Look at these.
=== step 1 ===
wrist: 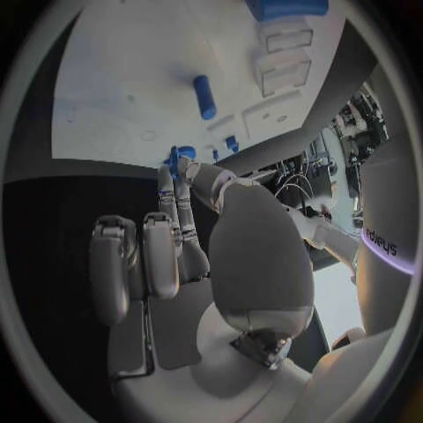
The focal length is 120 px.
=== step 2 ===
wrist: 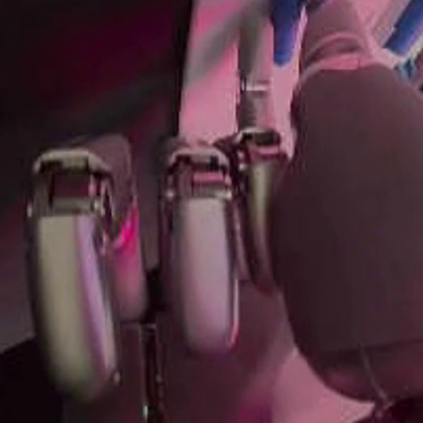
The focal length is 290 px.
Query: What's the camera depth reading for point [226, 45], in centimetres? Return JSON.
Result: {"result_cm": 12.0}
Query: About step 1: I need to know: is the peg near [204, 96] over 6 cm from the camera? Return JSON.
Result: {"result": true}
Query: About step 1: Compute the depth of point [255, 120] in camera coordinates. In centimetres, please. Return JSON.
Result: {"result_cm": 19.4}
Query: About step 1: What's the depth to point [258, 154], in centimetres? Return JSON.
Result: {"result_cm": 42.2}
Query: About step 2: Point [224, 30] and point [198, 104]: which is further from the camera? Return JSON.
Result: {"result": "point [198, 104]"}
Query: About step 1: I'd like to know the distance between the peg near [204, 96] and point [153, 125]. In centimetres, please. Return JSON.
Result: {"result_cm": 9.2}
